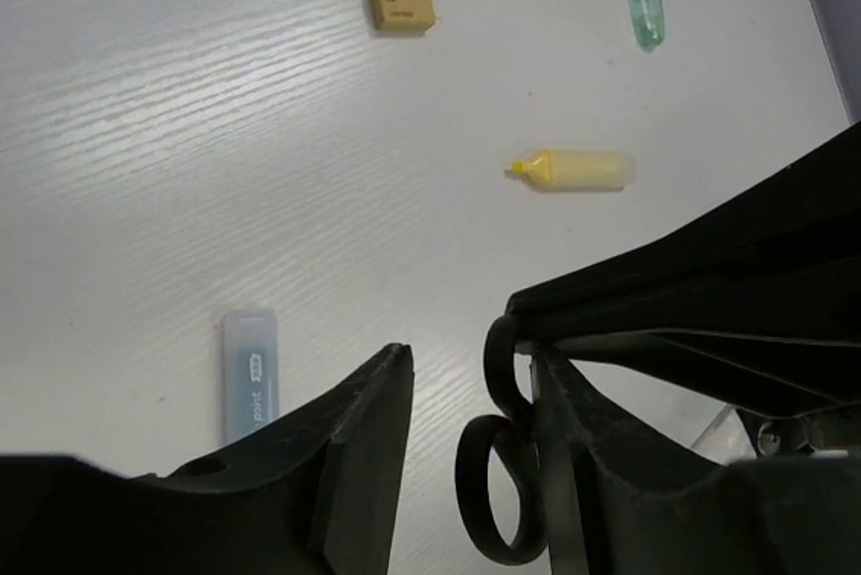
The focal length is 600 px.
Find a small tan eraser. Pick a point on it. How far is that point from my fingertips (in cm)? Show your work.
Where the fingertips would meet: pixel (468, 356), depth ≈ 14.9 cm
Small tan eraser: pixel (401, 6), depth ≈ 32.1 cm
Ahead = object depth - fingertip depth = 32.1 - 14.9 = 17.2 cm
Right of the fingertips ≈ -4.3 cm
Down from the fingertips ≈ -17.0 cm
Total distance = √(ahead² + right² + down²) = √(17.2² + (-4.3)² + (-17.0)²) = 24.6 cm
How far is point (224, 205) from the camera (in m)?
0.28
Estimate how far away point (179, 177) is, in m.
0.27
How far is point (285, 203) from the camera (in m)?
0.29
